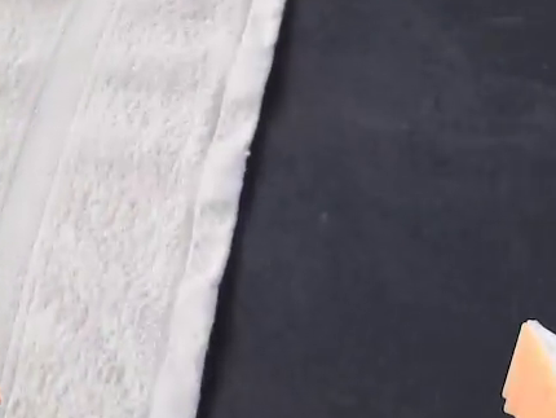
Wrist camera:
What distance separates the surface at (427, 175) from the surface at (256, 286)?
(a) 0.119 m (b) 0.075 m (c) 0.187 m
(b)
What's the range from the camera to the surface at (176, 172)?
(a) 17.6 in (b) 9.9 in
(b)
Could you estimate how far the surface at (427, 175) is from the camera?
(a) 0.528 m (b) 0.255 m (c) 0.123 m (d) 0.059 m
(b)
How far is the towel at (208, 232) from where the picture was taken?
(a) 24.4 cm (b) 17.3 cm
(a)
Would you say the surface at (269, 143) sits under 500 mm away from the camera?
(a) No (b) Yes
(b)
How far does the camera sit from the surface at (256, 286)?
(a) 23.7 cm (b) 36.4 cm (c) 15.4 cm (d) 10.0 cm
(a)
